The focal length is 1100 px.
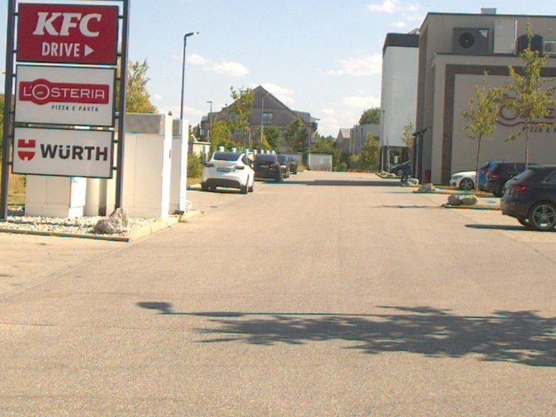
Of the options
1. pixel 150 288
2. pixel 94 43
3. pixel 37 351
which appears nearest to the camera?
pixel 37 351

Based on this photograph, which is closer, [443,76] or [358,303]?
[358,303]

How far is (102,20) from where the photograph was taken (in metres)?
21.1

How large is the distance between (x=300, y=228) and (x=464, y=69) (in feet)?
130

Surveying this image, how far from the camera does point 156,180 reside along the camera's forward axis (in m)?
24.3

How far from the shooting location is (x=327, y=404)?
707 centimetres

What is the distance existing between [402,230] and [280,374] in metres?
15.3

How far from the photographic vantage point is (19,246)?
17.7 metres

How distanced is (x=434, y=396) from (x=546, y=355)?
1984mm

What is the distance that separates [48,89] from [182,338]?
41.8 ft

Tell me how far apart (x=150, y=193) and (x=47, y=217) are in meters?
2.71

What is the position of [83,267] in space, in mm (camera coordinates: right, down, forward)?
(-2683, 776, 15089)

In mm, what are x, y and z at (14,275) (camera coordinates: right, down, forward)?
(-3349, 816, 13902)

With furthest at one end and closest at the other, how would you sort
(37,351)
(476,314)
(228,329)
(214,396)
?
1. (476,314)
2. (228,329)
3. (37,351)
4. (214,396)

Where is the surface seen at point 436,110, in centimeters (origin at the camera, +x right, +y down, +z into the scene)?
(865, -516, 6126)

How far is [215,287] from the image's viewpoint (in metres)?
13.2

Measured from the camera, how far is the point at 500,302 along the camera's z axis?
12439 millimetres

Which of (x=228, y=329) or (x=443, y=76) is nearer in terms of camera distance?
(x=228, y=329)

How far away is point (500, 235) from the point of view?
71.2ft

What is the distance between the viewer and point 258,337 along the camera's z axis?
382 inches

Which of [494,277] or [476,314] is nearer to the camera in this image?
[476,314]

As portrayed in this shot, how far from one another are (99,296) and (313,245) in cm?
756

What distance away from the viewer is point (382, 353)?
8996 mm
